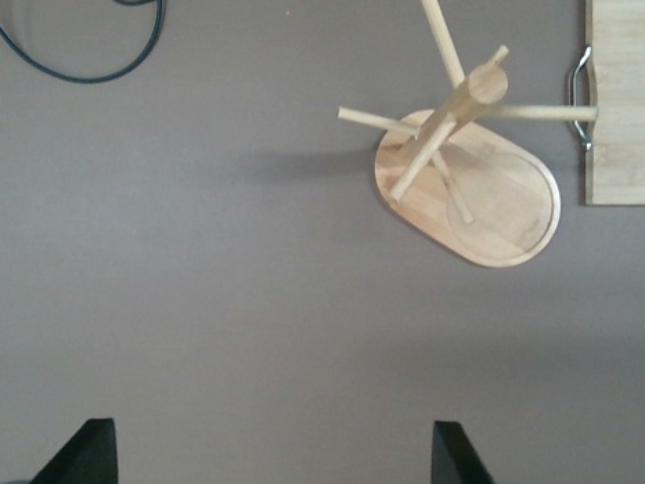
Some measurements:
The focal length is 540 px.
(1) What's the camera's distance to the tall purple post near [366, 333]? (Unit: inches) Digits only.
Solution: Tall purple post not found
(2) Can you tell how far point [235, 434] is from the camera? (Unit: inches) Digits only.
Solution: 24.2
